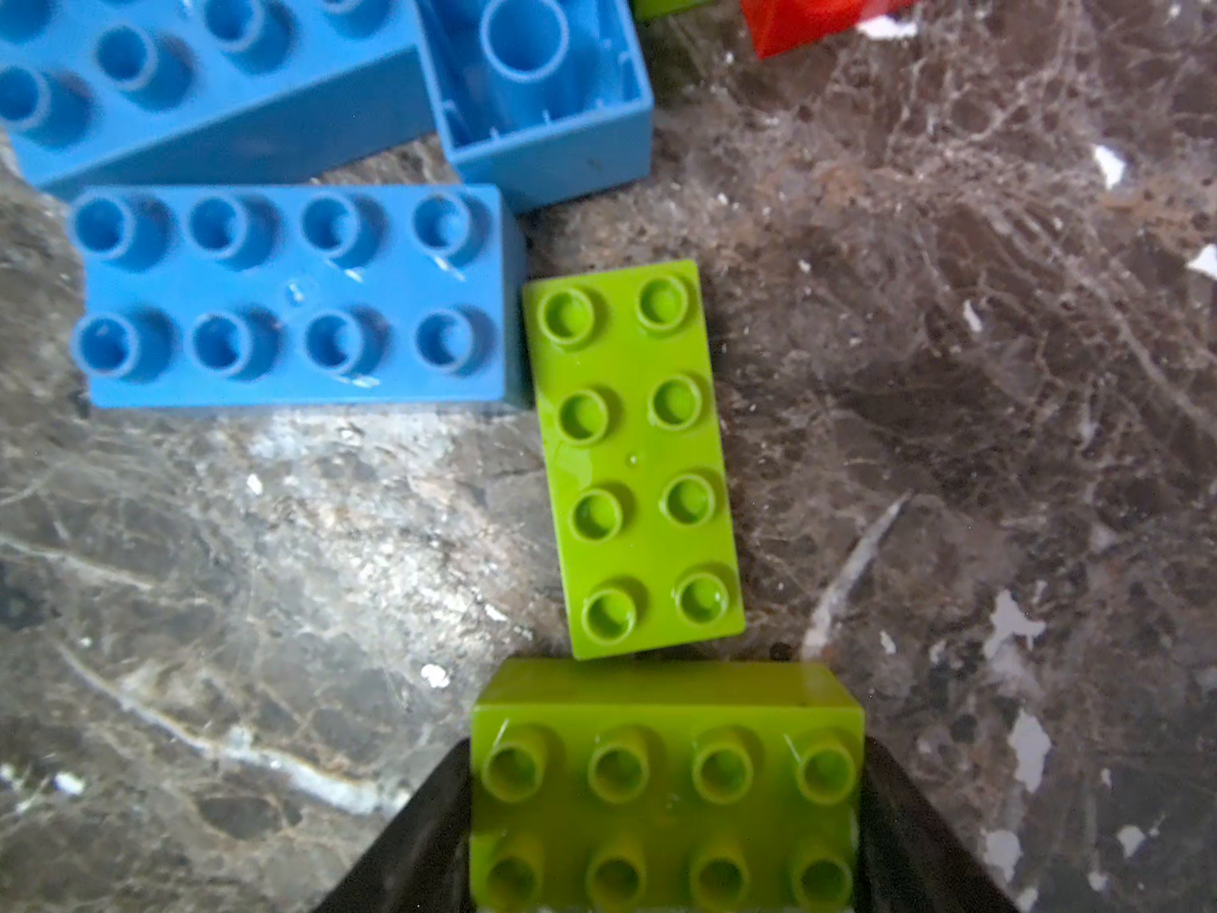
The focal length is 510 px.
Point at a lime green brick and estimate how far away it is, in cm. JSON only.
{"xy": [668, 781], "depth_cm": 7.7}
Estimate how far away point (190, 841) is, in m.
0.099
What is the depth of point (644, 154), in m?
0.088
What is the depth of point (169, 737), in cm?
9.9
